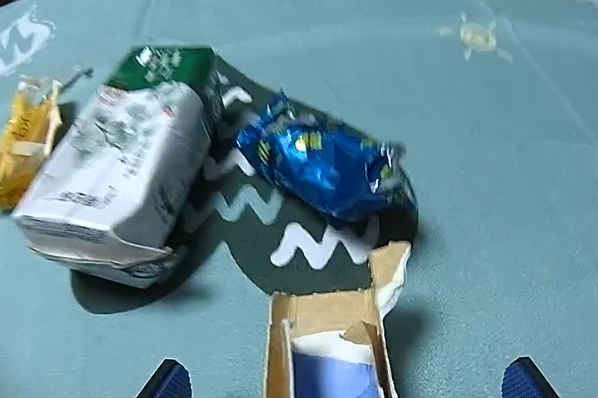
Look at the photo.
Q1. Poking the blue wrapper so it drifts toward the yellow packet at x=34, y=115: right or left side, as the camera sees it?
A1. right

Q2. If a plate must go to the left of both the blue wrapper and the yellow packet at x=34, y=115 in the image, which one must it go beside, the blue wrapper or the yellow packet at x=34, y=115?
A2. the yellow packet

